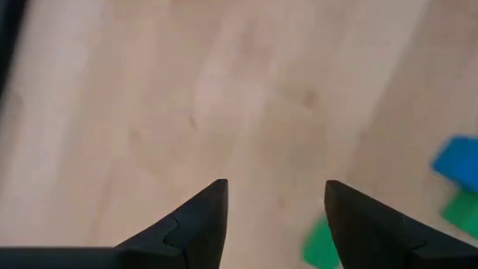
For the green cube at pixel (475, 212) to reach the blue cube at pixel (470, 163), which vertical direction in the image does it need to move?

up

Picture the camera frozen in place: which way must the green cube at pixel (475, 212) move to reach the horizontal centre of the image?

left

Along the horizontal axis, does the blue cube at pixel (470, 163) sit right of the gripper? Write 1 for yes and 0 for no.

1

